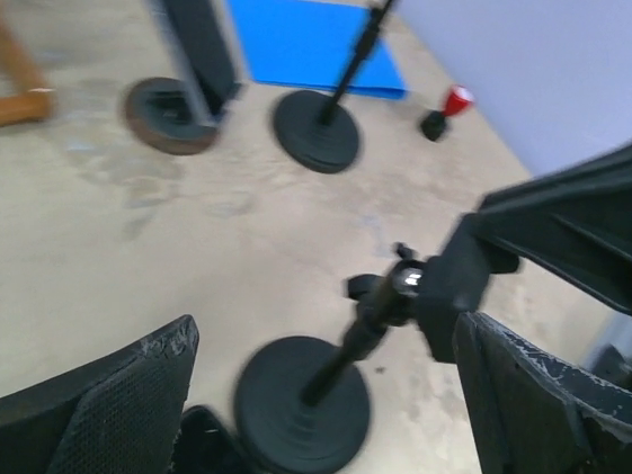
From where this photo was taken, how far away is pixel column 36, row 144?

41 cm

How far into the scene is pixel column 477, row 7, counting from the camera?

75 cm

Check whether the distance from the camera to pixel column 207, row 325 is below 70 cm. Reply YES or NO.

YES

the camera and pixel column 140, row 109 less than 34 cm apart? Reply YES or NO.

NO

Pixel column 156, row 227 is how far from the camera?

42 cm

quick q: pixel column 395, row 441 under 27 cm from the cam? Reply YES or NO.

NO

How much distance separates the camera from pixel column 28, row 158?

41 cm

